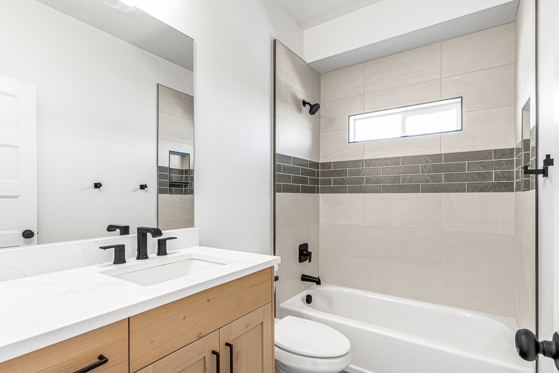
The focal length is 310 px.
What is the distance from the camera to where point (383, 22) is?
2.37 metres

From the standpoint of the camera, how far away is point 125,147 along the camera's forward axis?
1.36 m

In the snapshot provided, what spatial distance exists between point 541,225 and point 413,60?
5.75ft

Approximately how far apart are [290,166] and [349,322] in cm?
119

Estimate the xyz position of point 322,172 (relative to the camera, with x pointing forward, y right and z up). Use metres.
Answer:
(2.98, 0.39, 0.13)

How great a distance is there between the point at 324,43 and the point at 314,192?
127cm

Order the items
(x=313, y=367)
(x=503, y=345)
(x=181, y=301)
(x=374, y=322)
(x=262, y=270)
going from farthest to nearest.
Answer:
1. (x=374, y=322)
2. (x=503, y=345)
3. (x=313, y=367)
4. (x=262, y=270)
5. (x=181, y=301)

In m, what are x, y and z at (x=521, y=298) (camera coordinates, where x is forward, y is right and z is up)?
(1.91, 1.41, -0.66)

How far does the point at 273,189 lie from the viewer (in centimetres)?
229

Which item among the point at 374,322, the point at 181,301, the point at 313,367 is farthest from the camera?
the point at 374,322

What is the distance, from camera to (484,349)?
2138 millimetres

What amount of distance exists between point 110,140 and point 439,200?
2271mm

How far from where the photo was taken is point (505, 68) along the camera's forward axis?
224 cm

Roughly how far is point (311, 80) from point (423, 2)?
3.23 feet

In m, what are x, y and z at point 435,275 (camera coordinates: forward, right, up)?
(2.44, 1.17, -0.68)

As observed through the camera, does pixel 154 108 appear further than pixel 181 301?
Yes

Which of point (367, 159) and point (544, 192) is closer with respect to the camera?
point (544, 192)

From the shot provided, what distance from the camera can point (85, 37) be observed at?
4.05 feet

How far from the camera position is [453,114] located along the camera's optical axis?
2.48 metres

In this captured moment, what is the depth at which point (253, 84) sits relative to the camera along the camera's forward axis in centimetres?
212

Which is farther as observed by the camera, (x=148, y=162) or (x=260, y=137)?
(x=260, y=137)

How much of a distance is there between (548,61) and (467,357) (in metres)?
1.54

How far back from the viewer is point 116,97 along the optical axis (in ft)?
4.38
